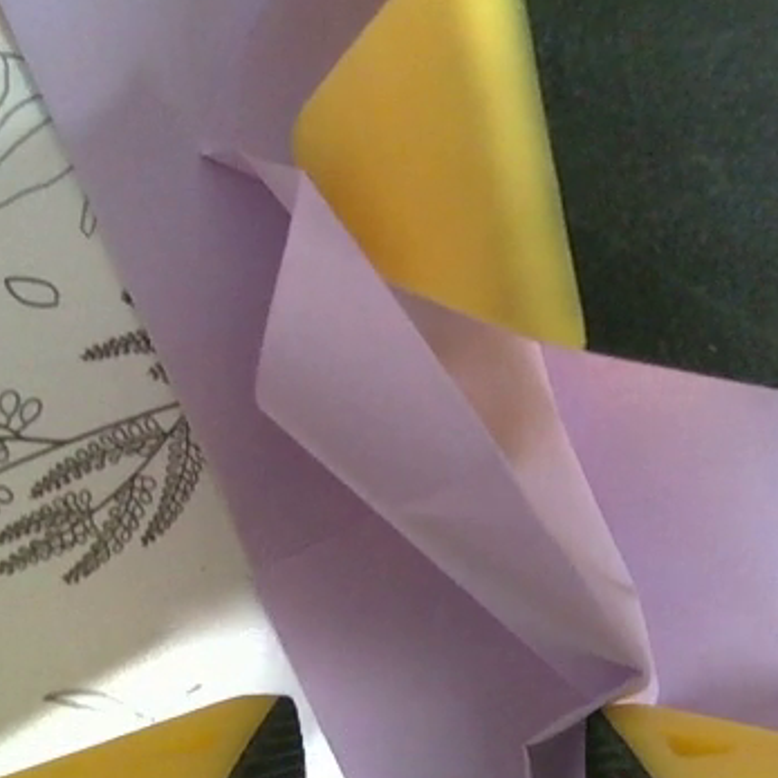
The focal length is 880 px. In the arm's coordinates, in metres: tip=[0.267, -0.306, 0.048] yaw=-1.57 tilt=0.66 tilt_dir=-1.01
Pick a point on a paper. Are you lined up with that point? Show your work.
Paper: at (180, 14)
Spot straight below the gripper: (356, 653)
Error right in the picture ≈ -0.018 m
Error up in the picture ≈ 0.080 m
Picture right, in the arm's axes = (cos(yaw), sin(yaw)) = (cos(-1.57), sin(-1.57)) = (0.001, -1.000)
Picture up, in the arm's axes = (-sin(yaw), cos(yaw)) = (1.000, 0.001)
Move = error right × picture right + error up × picture up = -0.018 × (0.001, -1.000) + 0.080 × (1.000, 0.001) = (0.080, 0.018) m
Goal = tip + move = (0.267, -0.306) + (0.080, 0.018) = (0.347, -0.288) m
Length of the move = √(0.080² + 0.018²) = 0.082 m
Lined up (within 0.02 m)? 0.082 ≥ 0.02, so no
